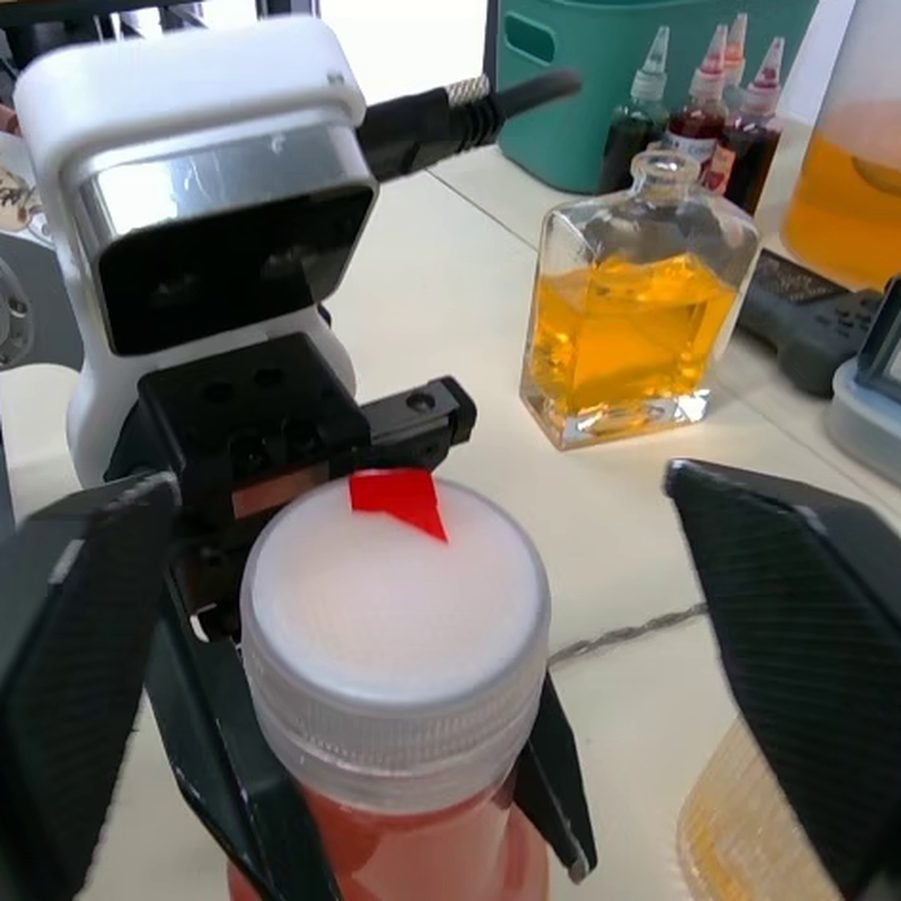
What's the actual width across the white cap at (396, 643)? 0.040 m
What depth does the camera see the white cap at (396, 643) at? 0.094 m
